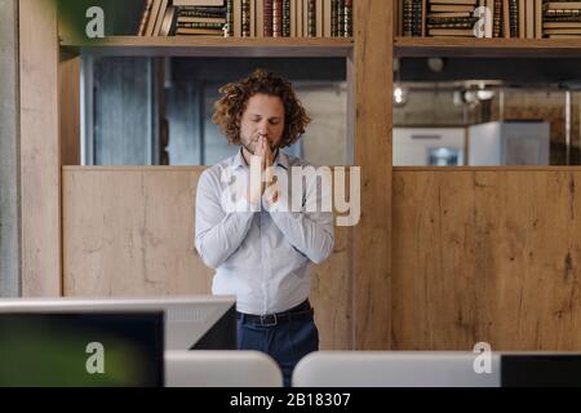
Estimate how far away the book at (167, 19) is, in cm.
369.3
